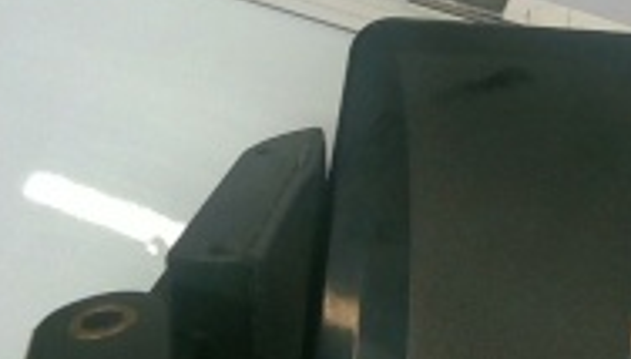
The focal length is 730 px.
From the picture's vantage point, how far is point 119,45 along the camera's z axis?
14.5 centimetres

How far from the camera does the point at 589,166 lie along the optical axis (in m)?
0.084

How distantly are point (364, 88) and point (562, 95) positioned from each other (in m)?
0.026

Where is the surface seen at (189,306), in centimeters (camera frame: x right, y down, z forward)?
(-1.1, 1.2, 7.3)

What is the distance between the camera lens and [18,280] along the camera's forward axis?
0.419 ft

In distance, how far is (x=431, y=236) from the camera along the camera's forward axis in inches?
3.30

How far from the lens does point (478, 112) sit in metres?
0.091

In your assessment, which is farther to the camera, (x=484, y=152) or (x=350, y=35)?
(x=350, y=35)

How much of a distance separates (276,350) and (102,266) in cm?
5.8

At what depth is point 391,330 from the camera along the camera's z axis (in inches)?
3.14

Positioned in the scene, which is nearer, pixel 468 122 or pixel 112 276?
pixel 468 122

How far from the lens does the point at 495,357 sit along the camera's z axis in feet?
0.248

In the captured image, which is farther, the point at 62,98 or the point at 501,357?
the point at 62,98

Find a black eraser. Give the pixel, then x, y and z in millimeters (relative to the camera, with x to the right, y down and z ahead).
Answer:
(515, 296), at (22, 13, 78)

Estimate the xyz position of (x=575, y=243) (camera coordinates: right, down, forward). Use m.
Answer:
(0.030, 0.007, 0.080)

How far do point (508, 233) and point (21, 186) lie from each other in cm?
8.9

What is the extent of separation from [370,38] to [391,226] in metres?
0.029

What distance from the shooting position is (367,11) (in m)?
0.137
